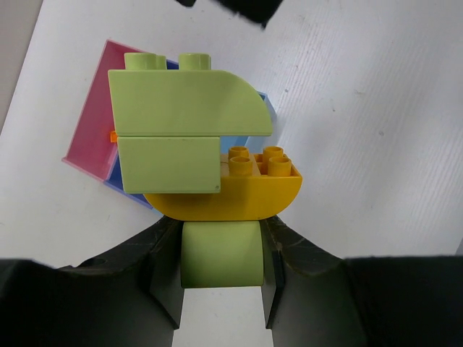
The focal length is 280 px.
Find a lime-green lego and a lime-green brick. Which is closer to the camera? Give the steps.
Lime-green lego: pixel (222, 252), depth ≈ 10.6 cm
Lime-green brick: pixel (156, 103), depth ≈ 8.4 cm
Comparison: 8.4 < 10.6
Closer to the camera: lime-green brick
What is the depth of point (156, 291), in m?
0.081
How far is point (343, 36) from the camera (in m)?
0.340
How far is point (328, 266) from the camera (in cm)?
6.7
